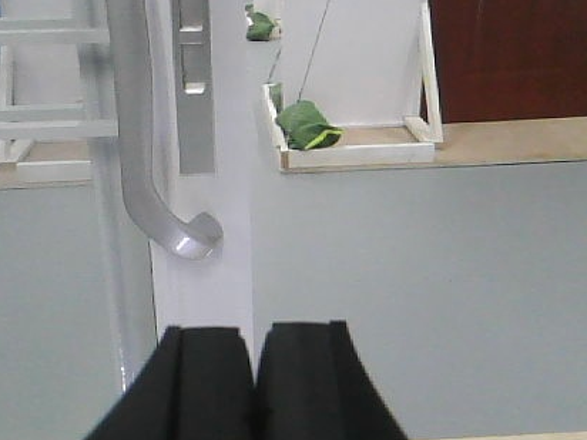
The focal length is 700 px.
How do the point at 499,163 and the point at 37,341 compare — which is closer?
the point at 37,341

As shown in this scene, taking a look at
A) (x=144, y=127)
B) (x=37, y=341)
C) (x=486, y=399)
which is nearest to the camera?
(x=144, y=127)

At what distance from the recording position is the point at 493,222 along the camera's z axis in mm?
2316

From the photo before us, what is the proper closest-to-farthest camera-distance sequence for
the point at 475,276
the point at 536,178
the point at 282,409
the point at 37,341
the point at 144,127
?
the point at 282,409 < the point at 144,127 < the point at 37,341 < the point at 475,276 < the point at 536,178

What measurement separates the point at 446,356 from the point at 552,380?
0.224m

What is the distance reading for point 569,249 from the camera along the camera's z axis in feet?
7.042

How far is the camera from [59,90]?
1.625 ft

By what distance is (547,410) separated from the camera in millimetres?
1513

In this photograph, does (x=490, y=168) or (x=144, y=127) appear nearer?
(x=144, y=127)

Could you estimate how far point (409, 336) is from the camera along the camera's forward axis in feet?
5.744

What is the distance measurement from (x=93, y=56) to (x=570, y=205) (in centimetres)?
219.9

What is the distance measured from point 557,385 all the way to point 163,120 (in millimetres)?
1346

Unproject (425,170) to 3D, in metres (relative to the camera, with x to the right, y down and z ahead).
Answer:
(0.502, -0.192, 2.740)

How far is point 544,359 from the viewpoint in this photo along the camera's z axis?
5.486ft

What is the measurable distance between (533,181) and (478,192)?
22.4cm

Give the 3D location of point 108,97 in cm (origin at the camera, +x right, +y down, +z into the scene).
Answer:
(-13.2, -8.8, 49.6)

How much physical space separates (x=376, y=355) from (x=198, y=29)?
4.307 ft

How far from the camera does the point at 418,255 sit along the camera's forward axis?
2.123 meters

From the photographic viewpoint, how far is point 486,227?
2.285 meters

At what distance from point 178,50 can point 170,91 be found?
0.030m

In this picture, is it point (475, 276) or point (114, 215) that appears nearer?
point (114, 215)

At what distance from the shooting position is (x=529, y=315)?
183.6 cm

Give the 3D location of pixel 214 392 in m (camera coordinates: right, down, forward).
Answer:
(-0.011, 0.023, 0.096)
